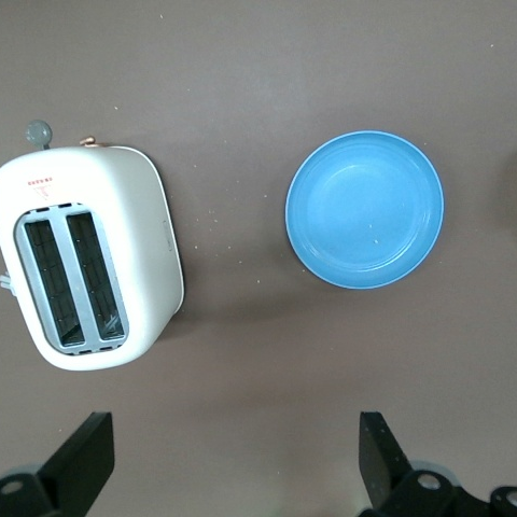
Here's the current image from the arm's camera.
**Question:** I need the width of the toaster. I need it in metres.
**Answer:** Approx. 0.189m

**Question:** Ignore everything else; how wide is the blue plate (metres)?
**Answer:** Approx. 0.198m

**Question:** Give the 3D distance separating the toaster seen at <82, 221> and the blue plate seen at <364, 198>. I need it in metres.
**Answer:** Approx. 0.337m

